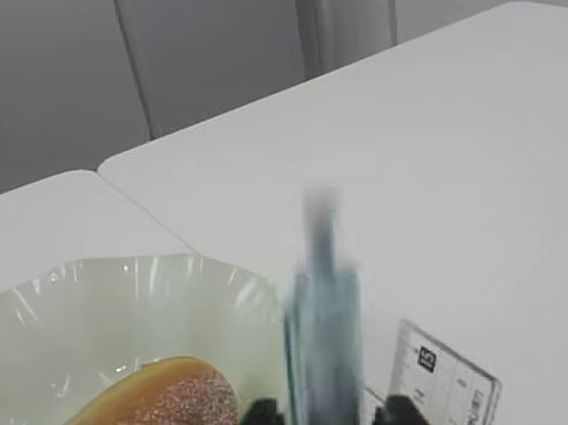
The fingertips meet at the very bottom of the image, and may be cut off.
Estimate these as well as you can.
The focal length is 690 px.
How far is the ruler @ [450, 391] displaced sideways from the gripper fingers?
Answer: 2.8 cm right
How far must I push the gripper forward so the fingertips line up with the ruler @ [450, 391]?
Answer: 2.9 cm
